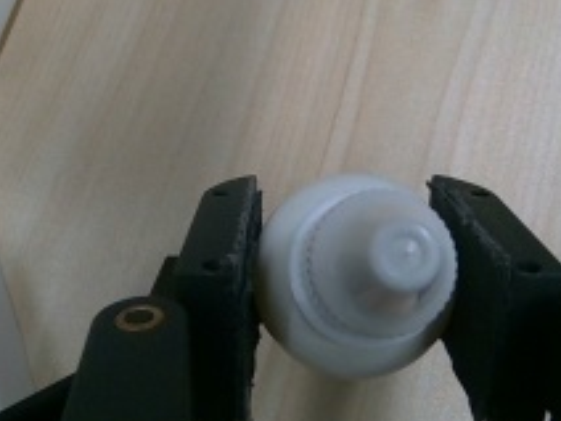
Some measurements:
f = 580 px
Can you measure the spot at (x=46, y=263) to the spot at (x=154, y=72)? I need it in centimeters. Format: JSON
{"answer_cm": 5.3}
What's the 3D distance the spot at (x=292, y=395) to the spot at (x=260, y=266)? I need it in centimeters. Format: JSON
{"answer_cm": 5.5}
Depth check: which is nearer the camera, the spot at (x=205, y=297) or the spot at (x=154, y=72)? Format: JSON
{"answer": "spot at (x=205, y=297)"}
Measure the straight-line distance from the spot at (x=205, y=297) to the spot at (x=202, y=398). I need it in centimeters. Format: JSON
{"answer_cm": 1.4}
